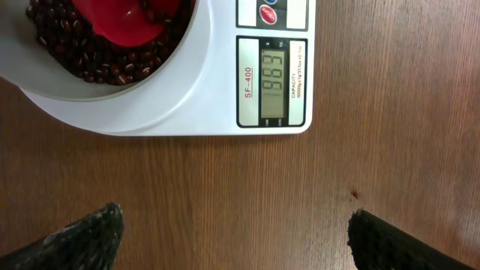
In the pointing direction, the distance still to close between the jaws and the display at <272, 82> is 11.7 cm.
From the fingertips, the distance to the scale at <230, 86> comes to 11.3 cm.
The camera sees the scoop at a depth of 13.5 cm.
Pointing the TCP at the display at <272, 82> means moving it in the image up.
Centering the claw on the scoop means moving it 6.5 cm left and 6.4 cm up.
